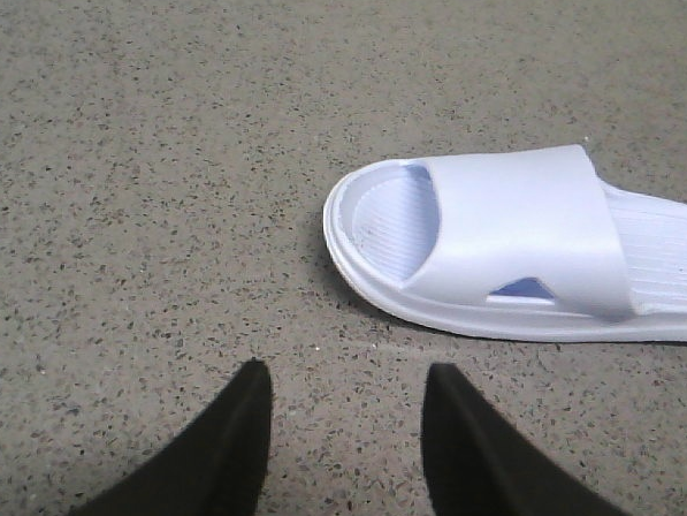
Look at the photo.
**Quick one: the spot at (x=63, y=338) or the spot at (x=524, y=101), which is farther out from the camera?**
spot at (x=524, y=101)

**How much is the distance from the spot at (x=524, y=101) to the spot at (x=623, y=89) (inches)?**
3.7

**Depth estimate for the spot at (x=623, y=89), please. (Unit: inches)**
16.7

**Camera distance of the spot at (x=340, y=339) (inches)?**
9.9

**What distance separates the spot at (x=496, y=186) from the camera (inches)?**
10.2

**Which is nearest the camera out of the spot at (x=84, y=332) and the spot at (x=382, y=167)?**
spot at (x=84, y=332)

